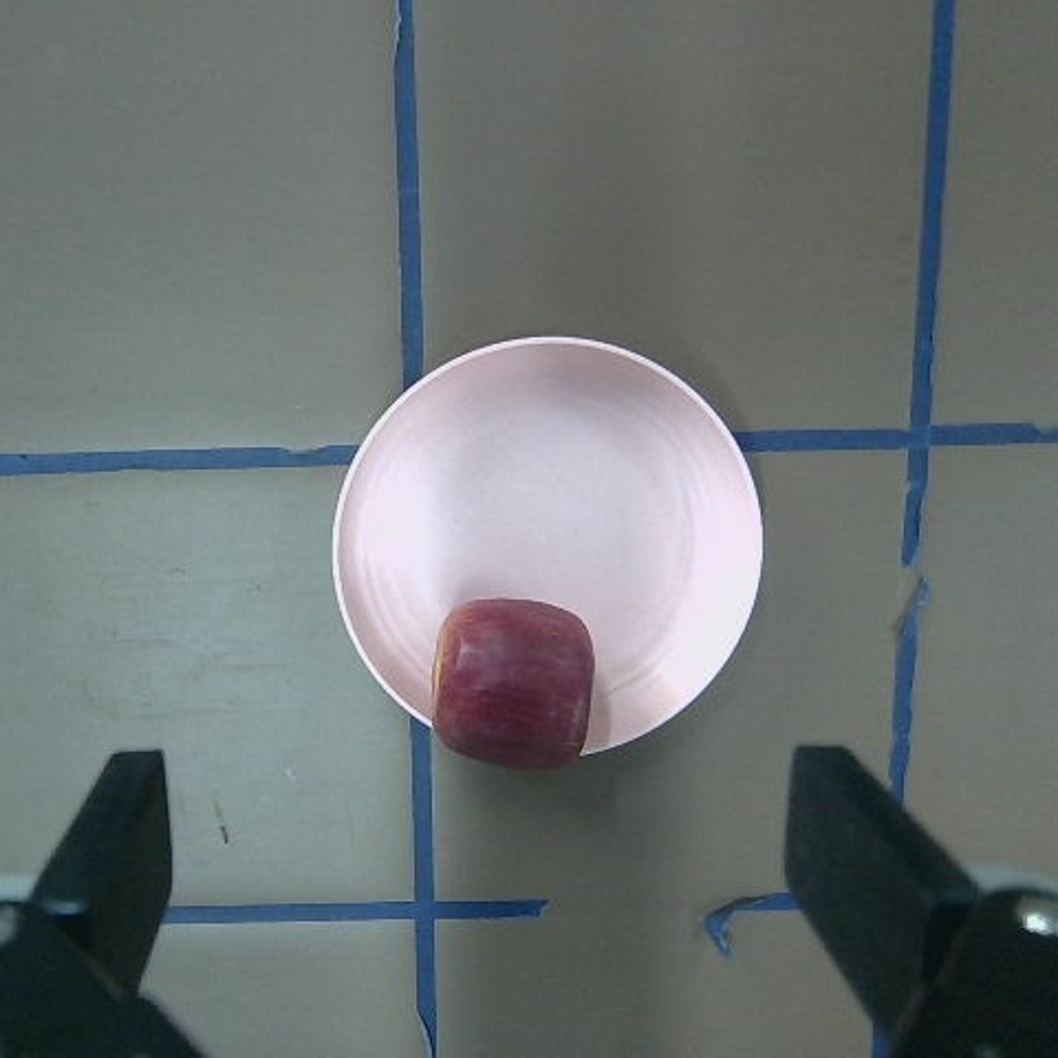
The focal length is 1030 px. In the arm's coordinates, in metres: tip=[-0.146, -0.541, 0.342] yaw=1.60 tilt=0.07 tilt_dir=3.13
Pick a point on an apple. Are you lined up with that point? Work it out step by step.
Apple: pixel (512, 666)
Spot straight below the gripper: (440, 507)
Offset right in the picture ≈ 0.028 m
Offset up in the picture ≈ -0.061 m
Picture right, in the arm's axes = (cos(yaw), sin(yaw)) = (cos(1.60), sin(1.60)) = (-0.029, 1.000)
Picture up, in the arm's axes = (-sin(yaw), cos(yaw)) = (-1.000, -0.029)
Move = offset right · picture right + offset up · picture up = 0.028 · (-0.029, 1.000) + (-0.061) · (-1.000, -0.029) = (0.060, 0.030) m
New position = tip + move = (-0.146, -0.541) + (0.060, 0.030) = (-0.086, -0.511) m
Length of the move = √(0.060² + 0.030²) = 0.067 m
Lined up (within 0.02 m)? 0.067 ≥ 0.02, so no
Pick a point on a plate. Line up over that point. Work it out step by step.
Plate: pixel (556, 472)
Spot straight below the gripper: (440, 507)
Offset right in the picture ≈ 0.054 m
Offset up in the picture ≈ 0.015 m
Picture right, in the arm's axes = (cos(yaw), sin(yaw)) = (cos(1.60), sin(1.60)) = (-0.029, 1.000)
Picture up, in the arm's axes = (-sin(yaw), cos(yaw)) = (-1.000, -0.029)
Move = offset right · picture right + offset up · picture up = 0.054 · (-0.029, 1.000) + 0.015 · (-1.000, -0.029) = (-0.017, 0.054) m
New position = tip + move = (-0.146, -0.541) + (-0.017, 0.054) = (-0.163, -0.487) m
Length of the move = √((-0.017)² + 0.054²) = 0.057 m
Already lined up (within 0.02 m)? 0.057 ≥ 0.02, so no
